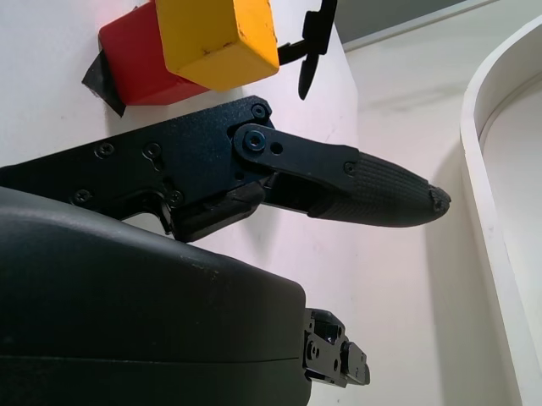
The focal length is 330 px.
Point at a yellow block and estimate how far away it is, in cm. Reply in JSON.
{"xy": [218, 42], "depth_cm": 16.3}
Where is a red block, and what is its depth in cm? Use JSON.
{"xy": [130, 40], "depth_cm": 19.0}
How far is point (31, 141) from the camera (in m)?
0.157
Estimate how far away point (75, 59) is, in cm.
18.3
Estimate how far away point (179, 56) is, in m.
0.173
